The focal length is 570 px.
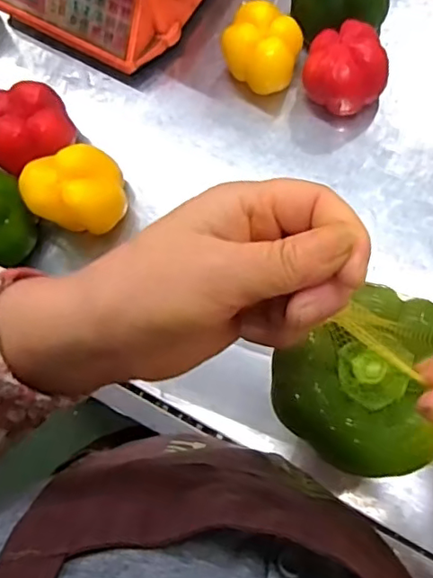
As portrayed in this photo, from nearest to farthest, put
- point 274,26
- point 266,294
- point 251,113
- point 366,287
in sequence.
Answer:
1. point 266,294
2. point 366,287
3. point 274,26
4. point 251,113

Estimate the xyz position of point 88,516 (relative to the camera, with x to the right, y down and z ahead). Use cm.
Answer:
(-4.9, 8.8, 23.8)

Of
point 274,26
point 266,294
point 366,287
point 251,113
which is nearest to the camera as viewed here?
point 266,294

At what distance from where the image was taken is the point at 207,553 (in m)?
0.237

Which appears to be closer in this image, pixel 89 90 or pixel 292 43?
pixel 292 43

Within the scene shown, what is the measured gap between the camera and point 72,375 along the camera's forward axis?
0.770 ft

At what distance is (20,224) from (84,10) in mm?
242

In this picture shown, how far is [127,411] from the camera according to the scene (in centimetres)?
52.9

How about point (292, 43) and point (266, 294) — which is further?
point (292, 43)

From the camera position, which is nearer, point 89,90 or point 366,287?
point 366,287

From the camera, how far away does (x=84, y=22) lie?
1.986 ft

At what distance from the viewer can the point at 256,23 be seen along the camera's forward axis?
552 mm

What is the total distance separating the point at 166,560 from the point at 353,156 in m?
0.458

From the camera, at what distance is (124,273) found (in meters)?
0.215

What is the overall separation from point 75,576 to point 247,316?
11.3 cm

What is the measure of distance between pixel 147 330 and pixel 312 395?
0.364 ft

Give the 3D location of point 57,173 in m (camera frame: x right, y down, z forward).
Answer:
(-0.144, -0.107, 0.529)

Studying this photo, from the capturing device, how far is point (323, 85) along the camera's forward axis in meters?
0.540

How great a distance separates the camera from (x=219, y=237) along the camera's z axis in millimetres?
213

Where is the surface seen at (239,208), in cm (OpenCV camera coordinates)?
(0.9, -3.1, 21.6)

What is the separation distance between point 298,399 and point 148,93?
1.499 ft

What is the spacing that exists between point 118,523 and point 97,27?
53.1 centimetres

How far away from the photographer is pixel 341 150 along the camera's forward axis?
587mm
